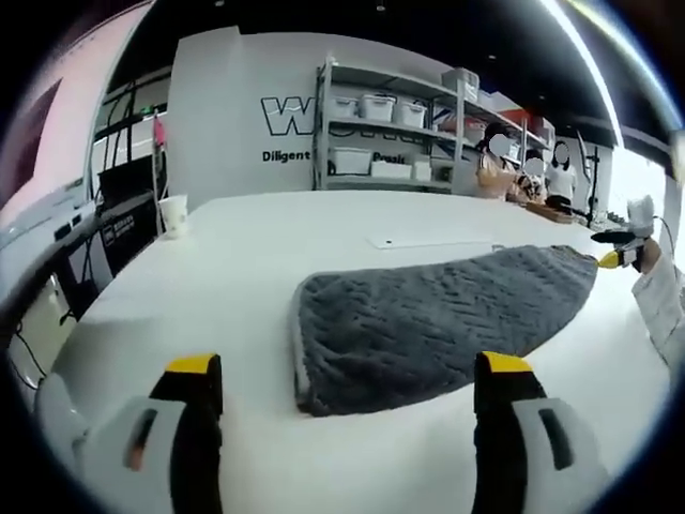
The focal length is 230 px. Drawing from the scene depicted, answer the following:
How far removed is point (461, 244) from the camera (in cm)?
40.2

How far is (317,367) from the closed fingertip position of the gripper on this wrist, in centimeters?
3.1

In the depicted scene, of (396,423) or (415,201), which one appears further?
(415,201)

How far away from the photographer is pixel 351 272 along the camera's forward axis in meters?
0.267

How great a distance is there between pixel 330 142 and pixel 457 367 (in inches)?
102.46

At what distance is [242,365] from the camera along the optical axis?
0.145m

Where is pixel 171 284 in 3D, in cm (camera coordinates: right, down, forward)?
(-23.2, 3.6, 23.4)

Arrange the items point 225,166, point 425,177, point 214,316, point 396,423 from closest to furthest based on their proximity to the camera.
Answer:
point 396,423 → point 214,316 → point 225,166 → point 425,177

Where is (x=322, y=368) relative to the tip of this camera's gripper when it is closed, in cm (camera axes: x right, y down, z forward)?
(-1.3, 2.3, 1.2)

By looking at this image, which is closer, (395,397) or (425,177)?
(395,397)

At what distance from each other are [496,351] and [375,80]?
2.619 metres

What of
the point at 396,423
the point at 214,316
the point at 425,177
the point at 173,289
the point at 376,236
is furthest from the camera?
the point at 425,177

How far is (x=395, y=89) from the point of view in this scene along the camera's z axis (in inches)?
83.59

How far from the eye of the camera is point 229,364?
0.144m

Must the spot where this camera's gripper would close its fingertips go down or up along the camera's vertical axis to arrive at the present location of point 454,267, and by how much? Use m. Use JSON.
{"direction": "up", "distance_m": 0.038}

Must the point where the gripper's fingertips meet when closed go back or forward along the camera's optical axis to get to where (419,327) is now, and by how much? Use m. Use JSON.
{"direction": "forward", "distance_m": 0.054}

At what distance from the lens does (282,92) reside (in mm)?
1927

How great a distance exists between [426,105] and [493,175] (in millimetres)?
1878

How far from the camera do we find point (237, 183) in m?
2.189

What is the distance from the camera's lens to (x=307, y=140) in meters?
2.250

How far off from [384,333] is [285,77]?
2.735 m

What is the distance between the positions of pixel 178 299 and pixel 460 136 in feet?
8.902

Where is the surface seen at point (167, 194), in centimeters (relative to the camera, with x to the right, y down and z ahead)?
(-195.6, -68.8, 182.7)

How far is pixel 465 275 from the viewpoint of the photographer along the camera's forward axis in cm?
25.9

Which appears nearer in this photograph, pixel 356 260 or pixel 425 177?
pixel 356 260

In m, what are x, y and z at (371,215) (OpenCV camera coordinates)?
(0.062, -0.103, 0.553)

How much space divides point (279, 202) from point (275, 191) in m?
1.879
